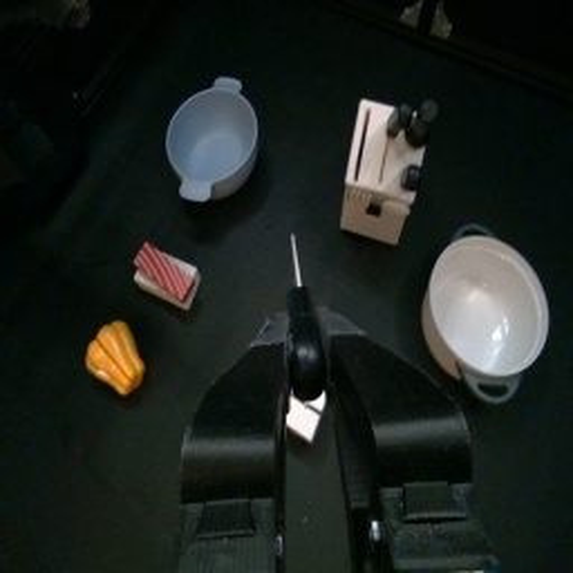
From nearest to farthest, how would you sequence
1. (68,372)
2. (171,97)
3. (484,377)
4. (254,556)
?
1. (254,556)
2. (484,377)
3. (68,372)
4. (171,97)

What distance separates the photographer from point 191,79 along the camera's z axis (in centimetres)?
59.6

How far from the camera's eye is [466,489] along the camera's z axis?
0.07 meters

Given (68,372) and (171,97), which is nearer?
(68,372)

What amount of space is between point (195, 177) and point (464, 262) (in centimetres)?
36.0

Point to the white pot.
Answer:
[486,310]

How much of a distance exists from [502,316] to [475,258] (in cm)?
5.9

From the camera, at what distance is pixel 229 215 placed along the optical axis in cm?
50.1

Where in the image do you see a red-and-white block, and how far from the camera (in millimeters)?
[166, 274], 443 millimeters

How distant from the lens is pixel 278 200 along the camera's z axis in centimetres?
50.2

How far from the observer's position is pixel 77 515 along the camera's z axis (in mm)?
390

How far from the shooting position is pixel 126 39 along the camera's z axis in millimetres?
625

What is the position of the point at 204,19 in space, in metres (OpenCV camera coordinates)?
(-0.154, -0.368, 0.645)

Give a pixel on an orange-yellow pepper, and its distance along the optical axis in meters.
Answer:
[113,354], 0.409 meters

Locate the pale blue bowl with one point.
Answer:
(207, 139)

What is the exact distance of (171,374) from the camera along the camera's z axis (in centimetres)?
43.5

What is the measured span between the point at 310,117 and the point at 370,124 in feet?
0.63

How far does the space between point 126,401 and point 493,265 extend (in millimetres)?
450

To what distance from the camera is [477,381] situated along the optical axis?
35.3 cm

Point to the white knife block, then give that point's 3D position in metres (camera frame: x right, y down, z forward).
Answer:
[379, 175], at (0.096, -0.085, 0.368)

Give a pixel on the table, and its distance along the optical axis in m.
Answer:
[90, 213], 0.526 m

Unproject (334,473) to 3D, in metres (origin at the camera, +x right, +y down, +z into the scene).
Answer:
(0.051, 0.155, 0.384)

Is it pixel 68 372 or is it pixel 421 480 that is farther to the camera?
pixel 68 372
